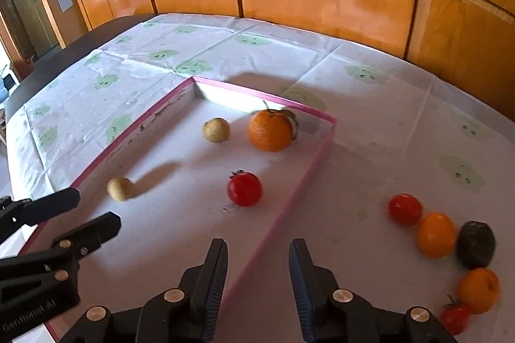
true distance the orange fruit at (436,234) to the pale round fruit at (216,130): 219 millimeters
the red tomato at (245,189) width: 30 millimeters
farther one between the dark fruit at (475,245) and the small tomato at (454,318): The dark fruit
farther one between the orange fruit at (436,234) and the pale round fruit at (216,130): The pale round fruit
